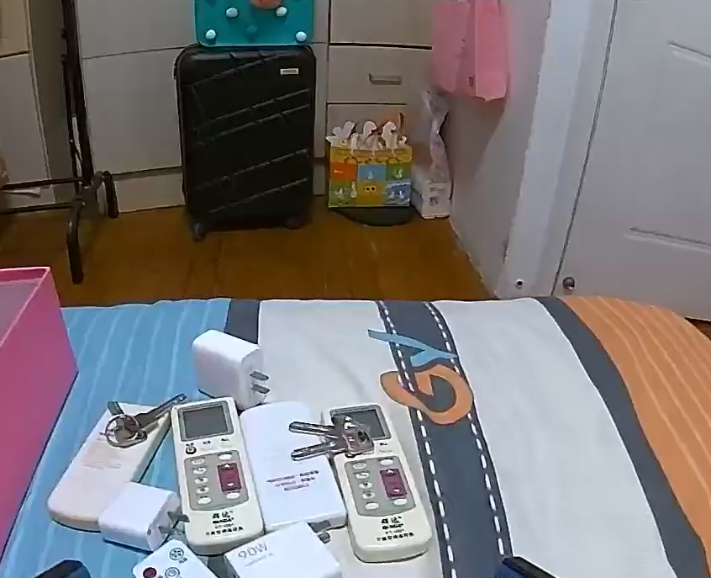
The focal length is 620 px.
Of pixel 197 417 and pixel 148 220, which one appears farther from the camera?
pixel 148 220

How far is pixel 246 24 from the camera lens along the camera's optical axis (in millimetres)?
1490

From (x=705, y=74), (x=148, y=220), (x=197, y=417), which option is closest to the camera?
(x=197, y=417)

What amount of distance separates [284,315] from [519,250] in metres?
0.980

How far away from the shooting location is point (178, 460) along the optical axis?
430mm

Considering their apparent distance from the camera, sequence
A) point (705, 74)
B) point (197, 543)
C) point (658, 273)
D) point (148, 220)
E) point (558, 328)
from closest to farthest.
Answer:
point (197, 543) → point (558, 328) → point (705, 74) → point (658, 273) → point (148, 220)

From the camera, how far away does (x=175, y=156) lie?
1.792 metres

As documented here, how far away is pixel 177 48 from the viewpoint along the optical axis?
162.3 cm

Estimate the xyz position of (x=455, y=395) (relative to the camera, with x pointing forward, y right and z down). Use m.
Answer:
(0.523, 0.085, 0.088)

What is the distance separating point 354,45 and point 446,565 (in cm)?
165.6

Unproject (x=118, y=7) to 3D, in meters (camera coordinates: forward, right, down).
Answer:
(1.525, -0.610, -0.803)

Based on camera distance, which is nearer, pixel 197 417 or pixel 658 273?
pixel 197 417

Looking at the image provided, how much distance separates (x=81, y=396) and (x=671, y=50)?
1356mm

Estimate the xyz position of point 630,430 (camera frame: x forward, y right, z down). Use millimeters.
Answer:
(503, 242, 111)

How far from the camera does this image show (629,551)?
39.3cm

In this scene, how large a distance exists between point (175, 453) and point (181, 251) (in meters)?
1.278

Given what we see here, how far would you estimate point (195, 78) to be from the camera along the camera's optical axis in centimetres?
150.5

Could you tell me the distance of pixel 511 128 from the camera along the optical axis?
1438 millimetres

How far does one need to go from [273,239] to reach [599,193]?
2.851 ft

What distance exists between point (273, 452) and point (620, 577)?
0.266 metres

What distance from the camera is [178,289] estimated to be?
1492 millimetres

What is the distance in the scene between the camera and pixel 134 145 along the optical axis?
174.4cm

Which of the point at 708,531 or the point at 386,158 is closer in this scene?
the point at 708,531
